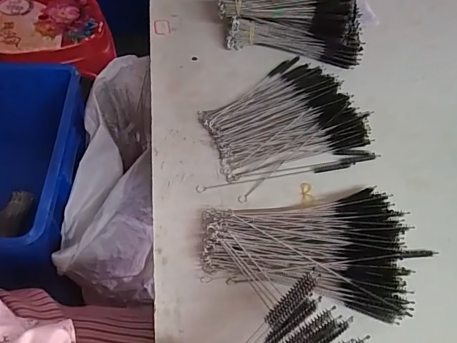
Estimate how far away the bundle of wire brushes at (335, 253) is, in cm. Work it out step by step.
Endpoints: (201, 218), (435, 253)
Physical span ≈ 24.2 cm
Span in pixels = √((435 - 201)² + (253 - 218)²) = 237 px
Focal length ≈ 410 px
Distance from the camera = focal length · physical span / span in pixels = 410 · 24.2 / 237 = 41.9 cm
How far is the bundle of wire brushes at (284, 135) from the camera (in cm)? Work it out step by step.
Endpoints: (197, 187), (369, 130)
Physical span ≈ 23.8 cm
Span in pixels = √((369 - 197)² + (187 - 130)²) = 181 px
Distance from the camera = focal length · physical span / span in pixels = 410 · 23.8 / 181 = 53.9 cm
